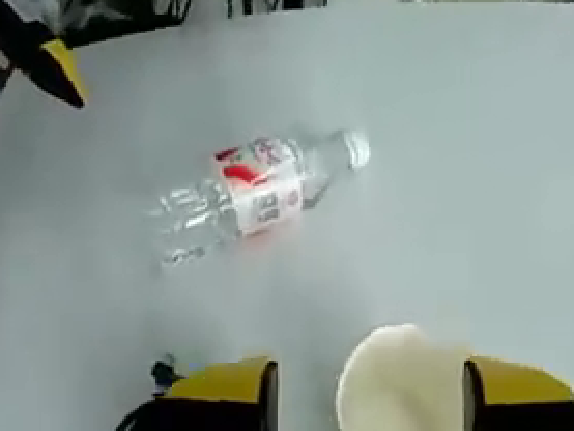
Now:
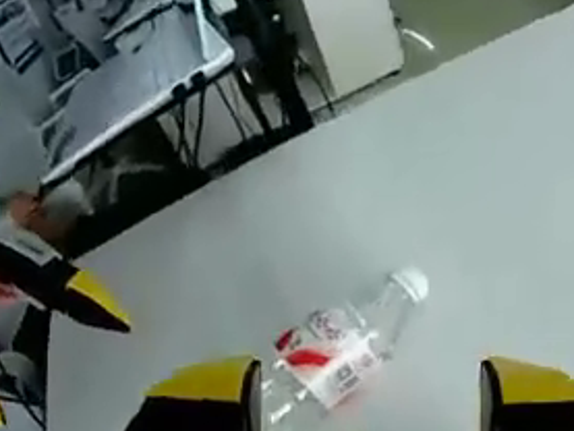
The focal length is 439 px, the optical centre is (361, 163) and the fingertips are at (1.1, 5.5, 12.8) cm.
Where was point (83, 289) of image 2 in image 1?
[55, 53]
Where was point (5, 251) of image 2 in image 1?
out of view
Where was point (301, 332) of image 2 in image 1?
[244, 151]
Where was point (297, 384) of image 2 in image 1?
[224, 196]
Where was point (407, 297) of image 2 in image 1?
[347, 157]
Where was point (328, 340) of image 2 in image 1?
[266, 164]
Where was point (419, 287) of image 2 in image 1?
[361, 154]
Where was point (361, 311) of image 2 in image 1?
[302, 152]
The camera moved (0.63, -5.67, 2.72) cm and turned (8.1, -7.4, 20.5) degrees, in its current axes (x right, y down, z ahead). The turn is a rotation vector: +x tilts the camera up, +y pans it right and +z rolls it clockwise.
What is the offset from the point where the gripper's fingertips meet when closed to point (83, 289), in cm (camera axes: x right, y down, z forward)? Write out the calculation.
Match in image 1: (55, 53)
Lens distortion: too large to triangulate
Depth by eye ≈ 21.8 cm
Right of the camera ≈ -16.7 cm
Down from the camera ≈ 7.6 cm
Offset = (right, down, depth) - fingertips = (-16.7, 7.6, 21.8) - (1.1, 5.5, 12.8) = (-17.8, 2.1, 9.0) cm
Between the fingers? no
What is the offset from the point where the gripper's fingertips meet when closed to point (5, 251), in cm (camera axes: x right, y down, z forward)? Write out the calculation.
Match in image 1: out of view, so can't triangulate
Depth by eye ≈ 20.6 cm
Right of the camera ≈ -22.7 cm
Down from the camera ≈ 5.6 cm
Offset = (right, down, depth) - fingertips = (-22.7, 5.6, 20.6) - (1.1, 5.5, 12.8) = (-23.8, 0.1, 7.8) cm
Between the fingers? no
